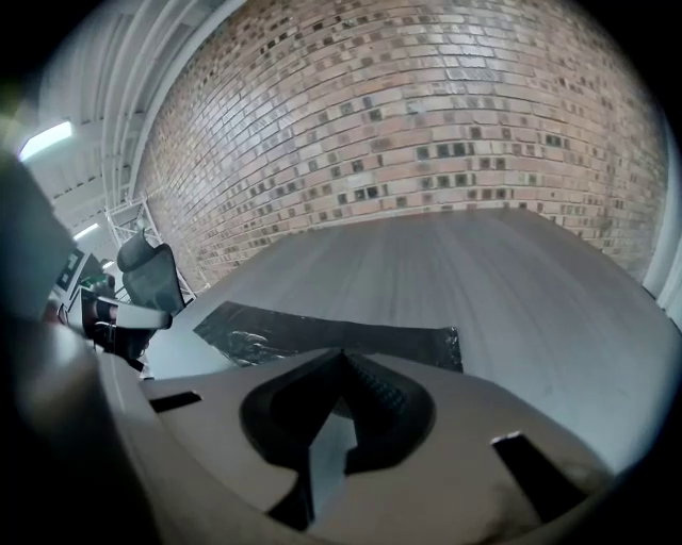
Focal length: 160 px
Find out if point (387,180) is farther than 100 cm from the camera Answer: no
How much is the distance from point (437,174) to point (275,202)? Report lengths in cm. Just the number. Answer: 74.9
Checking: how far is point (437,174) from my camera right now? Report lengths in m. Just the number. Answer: 0.498
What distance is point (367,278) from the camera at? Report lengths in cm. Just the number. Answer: 29.6
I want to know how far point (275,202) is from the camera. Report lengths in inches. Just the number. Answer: 30.3
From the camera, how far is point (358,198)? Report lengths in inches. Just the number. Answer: 25.3
